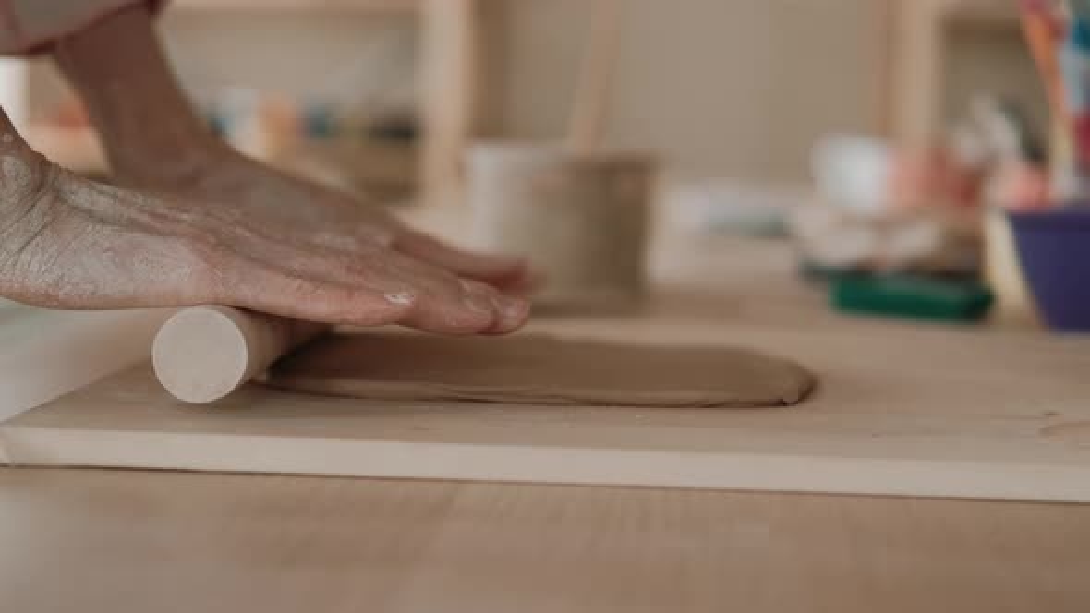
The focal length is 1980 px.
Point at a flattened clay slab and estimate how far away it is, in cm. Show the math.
Location: (540, 372)
Edges: (278, 364), (813, 379)
Size in the image = √((813 − 278)² + (379 − 364)²) = 535 px
Actual size ≈ 23.6 cm
Distance from the camera = focal length × actual size / size in the image = 1980 × 23.6 / 535 = 87.3 cm
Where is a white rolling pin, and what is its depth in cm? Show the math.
Location: (222, 349)
Edges: (154, 366), (326, 325)
Size in the image = √((326 − 154)² + (366 − 325)²) = 177 px
Actual size ≈ 7.0 cm
Distance from the camera = focal length × actual size / size in the image = 1980 × 7.0 / 177 = 78.3 cm
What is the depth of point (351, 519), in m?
0.718
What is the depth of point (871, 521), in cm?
72.7
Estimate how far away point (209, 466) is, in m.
0.769
